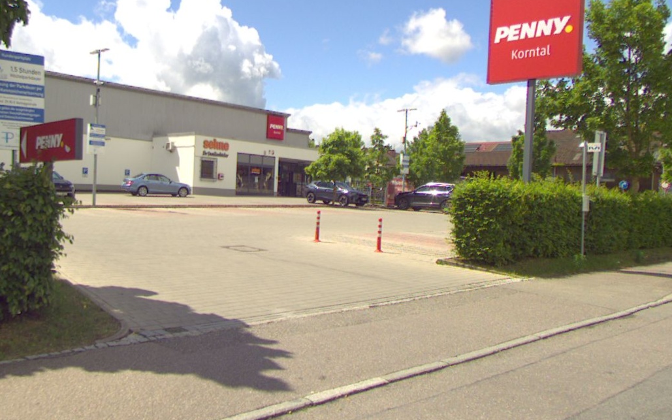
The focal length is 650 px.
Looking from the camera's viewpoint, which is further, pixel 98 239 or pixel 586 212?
pixel 586 212

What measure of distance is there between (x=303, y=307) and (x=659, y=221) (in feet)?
52.8

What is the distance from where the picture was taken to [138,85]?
4648 cm

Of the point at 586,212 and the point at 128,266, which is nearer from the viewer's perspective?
the point at 128,266

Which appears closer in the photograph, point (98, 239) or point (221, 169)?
point (98, 239)

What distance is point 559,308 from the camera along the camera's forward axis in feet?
32.8

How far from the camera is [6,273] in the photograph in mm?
5887

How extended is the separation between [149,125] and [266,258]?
1511 inches

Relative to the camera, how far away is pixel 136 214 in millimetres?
21484

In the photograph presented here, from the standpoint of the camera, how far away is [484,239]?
13821mm

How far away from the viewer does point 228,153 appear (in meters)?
47.0

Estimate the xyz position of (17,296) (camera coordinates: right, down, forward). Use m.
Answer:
(-3.14, 0.83, 5.99)

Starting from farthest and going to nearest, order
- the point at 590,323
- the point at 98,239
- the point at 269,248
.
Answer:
the point at 269,248 > the point at 98,239 > the point at 590,323

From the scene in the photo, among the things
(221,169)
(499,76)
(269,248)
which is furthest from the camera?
(221,169)

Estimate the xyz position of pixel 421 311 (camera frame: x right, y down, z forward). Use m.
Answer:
(1.08, 1.28, 8.87)

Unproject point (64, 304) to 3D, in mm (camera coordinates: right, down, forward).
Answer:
(-2976, 1009, 6762)

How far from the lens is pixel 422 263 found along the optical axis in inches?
528

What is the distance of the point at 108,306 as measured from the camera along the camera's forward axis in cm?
691

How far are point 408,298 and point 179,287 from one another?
10.9 feet

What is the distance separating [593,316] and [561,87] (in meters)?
13.5

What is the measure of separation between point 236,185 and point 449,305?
129ft

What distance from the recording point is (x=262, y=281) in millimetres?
9854

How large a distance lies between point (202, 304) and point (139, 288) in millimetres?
1044
